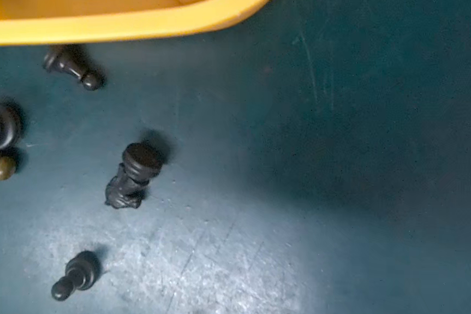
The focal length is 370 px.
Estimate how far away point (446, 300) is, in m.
0.161
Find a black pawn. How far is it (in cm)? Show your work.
Pixel: (83, 267)
Opposite edges: (55, 299), (96, 257)
Size in the image = sqrt((96 - 55)^2 + (299 - 257)^2) = 59 px
Physical size ≈ 2.6 cm
Depth = focal length * physical size / size in the image = 370 * 2.6 / 59 = 16.3 cm
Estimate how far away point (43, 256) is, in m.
0.188
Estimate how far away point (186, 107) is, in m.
0.168
